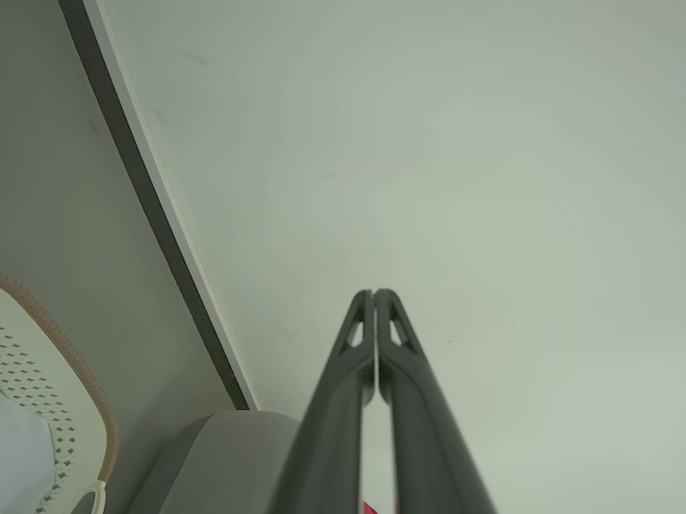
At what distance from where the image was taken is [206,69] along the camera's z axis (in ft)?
1.872

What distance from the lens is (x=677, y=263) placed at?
1.990 feet

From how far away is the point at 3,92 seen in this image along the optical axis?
18.55 inches

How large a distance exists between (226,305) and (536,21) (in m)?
0.780

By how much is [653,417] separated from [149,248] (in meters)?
1.281

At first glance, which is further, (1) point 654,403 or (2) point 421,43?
(1) point 654,403

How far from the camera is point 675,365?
717 millimetres

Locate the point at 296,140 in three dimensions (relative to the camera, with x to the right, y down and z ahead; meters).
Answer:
(-0.077, -0.197, 0.606)

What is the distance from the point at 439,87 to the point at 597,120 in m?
0.257

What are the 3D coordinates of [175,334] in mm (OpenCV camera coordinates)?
(-368, 172, 779)

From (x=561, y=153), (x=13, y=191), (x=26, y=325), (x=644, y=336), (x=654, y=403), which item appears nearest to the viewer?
(x=26, y=325)

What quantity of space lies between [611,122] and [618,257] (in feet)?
0.849

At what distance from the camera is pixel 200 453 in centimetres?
63.5

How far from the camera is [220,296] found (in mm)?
802

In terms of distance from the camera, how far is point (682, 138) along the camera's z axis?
0.509 meters

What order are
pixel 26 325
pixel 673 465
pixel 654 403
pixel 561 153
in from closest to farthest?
pixel 26 325 < pixel 561 153 < pixel 654 403 < pixel 673 465

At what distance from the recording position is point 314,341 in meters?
0.832

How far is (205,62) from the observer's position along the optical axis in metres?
0.566

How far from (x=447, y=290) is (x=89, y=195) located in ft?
2.195

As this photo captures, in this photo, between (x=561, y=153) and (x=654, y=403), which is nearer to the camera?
(x=561, y=153)

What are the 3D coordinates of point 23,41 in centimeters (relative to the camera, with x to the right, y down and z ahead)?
(-44.6, -30.1, 49.6)

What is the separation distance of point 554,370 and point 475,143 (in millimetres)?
577

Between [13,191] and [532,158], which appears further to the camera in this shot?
[532,158]
